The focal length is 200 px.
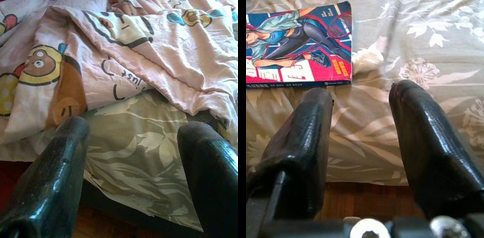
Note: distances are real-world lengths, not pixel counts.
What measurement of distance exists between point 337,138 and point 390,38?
0.594 feet

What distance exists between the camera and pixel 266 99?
0.916ft

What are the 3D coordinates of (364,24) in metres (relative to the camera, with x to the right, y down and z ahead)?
(-0.002, -0.159, 0.335)

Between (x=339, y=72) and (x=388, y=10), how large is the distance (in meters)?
0.165

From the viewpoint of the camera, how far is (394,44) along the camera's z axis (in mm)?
318

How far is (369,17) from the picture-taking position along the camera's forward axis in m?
0.344

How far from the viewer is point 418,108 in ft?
0.229

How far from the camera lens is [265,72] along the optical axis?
28.1 centimetres

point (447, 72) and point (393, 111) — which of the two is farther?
point (447, 72)

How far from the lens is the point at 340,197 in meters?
0.633

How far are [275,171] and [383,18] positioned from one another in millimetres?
342

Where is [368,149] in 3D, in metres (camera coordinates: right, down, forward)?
(0.005, 0.045, 0.289)

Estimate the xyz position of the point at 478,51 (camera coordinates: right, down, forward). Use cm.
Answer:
(17.7, -10.6, 31.3)

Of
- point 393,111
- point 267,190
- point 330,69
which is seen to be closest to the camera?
point 267,190

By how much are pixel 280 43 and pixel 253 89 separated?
83mm

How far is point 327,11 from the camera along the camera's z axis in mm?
323

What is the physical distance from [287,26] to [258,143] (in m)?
0.193

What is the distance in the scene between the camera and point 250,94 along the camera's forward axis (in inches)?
11.05

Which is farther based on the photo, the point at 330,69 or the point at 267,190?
the point at 330,69

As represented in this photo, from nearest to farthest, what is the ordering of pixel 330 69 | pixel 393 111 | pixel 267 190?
pixel 267 190
pixel 393 111
pixel 330 69

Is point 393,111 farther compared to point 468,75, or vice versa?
point 468,75

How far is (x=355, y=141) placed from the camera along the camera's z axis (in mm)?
283

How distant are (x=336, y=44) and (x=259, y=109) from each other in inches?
5.79
